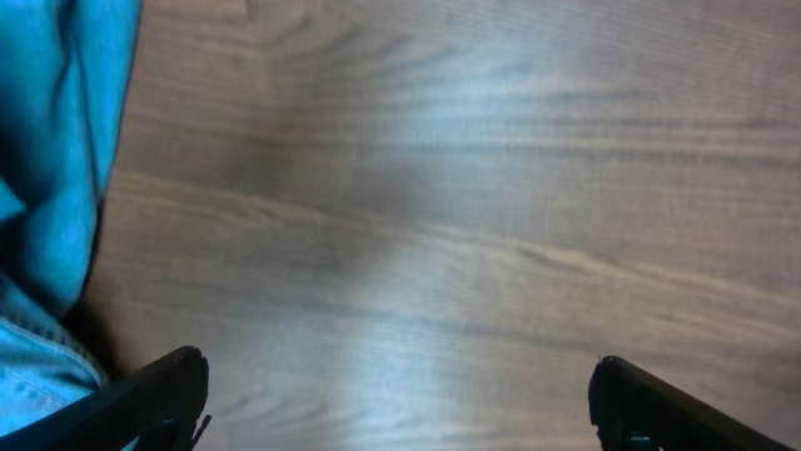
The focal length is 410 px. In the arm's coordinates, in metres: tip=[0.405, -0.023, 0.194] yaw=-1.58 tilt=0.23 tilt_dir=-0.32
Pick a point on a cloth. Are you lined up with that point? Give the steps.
Cloth: pixel (65, 36)
Where the gripper would land: (380, 208)
Offset right in the image ≈ -0.179 m
Offset up in the image ≈ 0.105 m
Image right, in the arm's axes = (cos(yaw), sin(yaw)) = (cos(-1.58), sin(-1.58)) = (-0.009, -1.000)
Image up, in the arm's axes = (-sin(yaw), cos(yaw)) = (1.000, -0.009)
Move = offset right * image right + offset up * image up = -0.179 * (-0.009, -1.000) + 0.105 * (1.000, -0.009) = (0.107, 0.178) m
Target = tip + move = (0.405, -0.023) + (0.107, 0.178) = (0.512, 0.155) m
Length of the move = sqrt(0.107^2 + 0.178^2) = 0.208 m
Lined up (within 0.02 m)? 0.208 >= 0.02, so no
